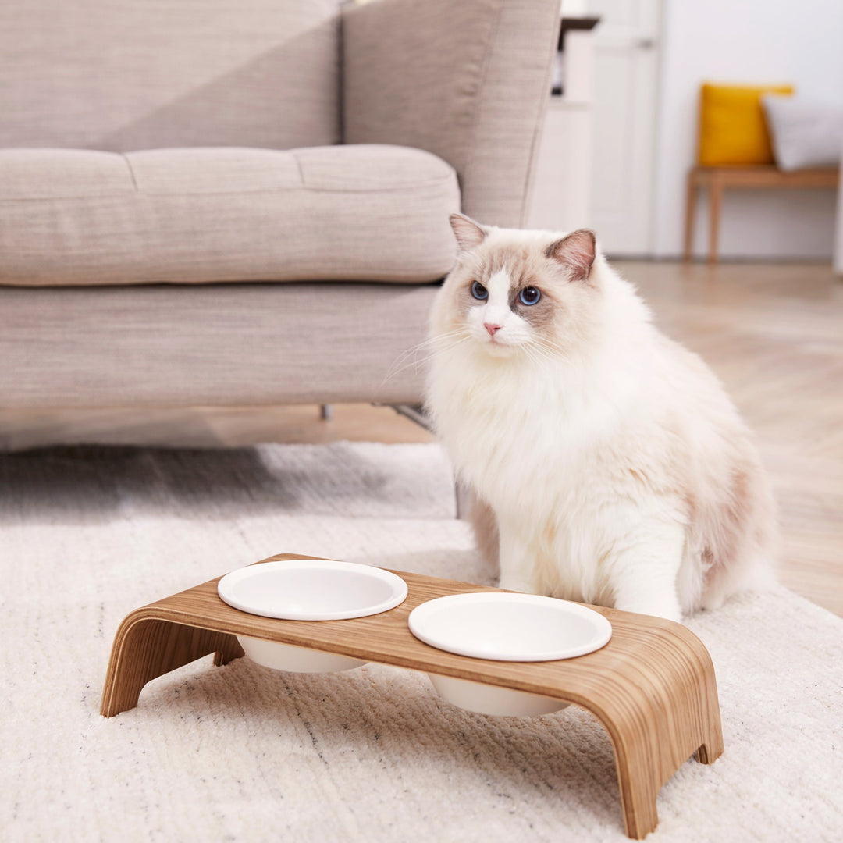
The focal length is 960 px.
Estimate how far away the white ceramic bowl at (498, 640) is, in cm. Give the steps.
Edges: (408, 626), (611, 626)
Real size ≈ 18.0 cm
Size in the image = 611 − 408 = 203 px
Distance = focal length × real size / size in the image = 960 × 18.0 / 203 = 85.1 cm
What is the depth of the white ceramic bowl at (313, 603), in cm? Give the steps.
Edges: (217, 593), (407, 593)
Real size ≈ 18.4 cm
Size in the image = 407 − 217 = 190 px
Distance = focal length × real size / size in the image = 960 × 18.4 / 190 = 93.0 cm
